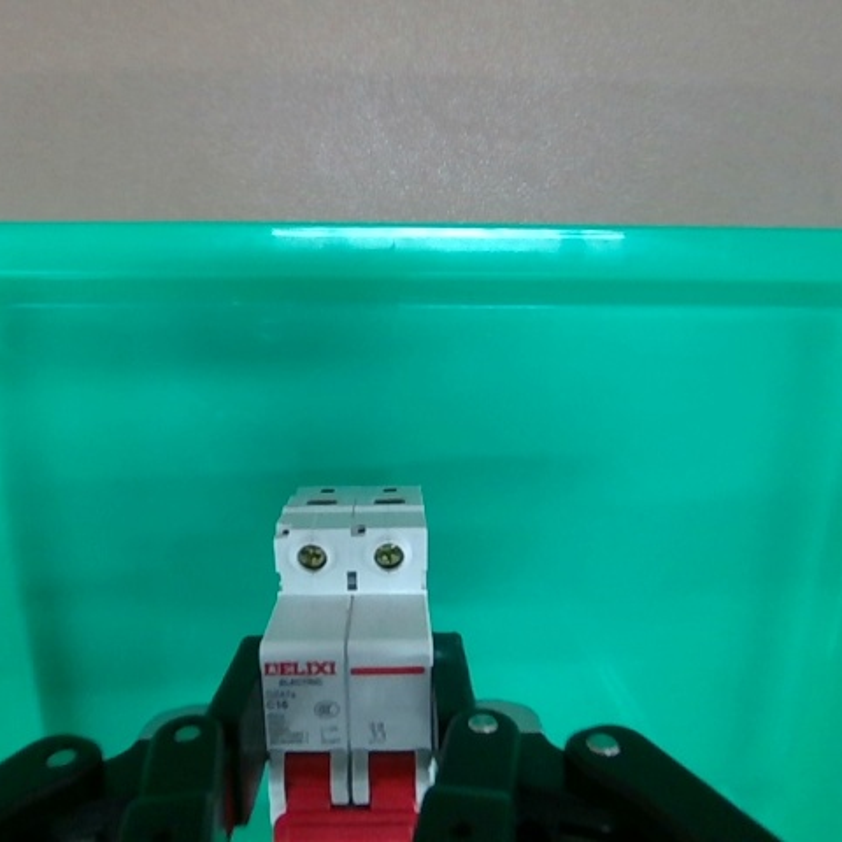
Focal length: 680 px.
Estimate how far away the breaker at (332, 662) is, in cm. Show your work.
True size ≈ 3.5 cm
Edge pixels: (260, 664), (432, 661)
Size in the image = √((432 − 260)² + (664 − 661)²) = 172 px
Distance = focal length × true size ÷ size in the image = 680 × 3.5 ÷ 172 = 13.8 cm
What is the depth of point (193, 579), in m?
0.234
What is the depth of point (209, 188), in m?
0.201
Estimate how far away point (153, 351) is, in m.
0.212
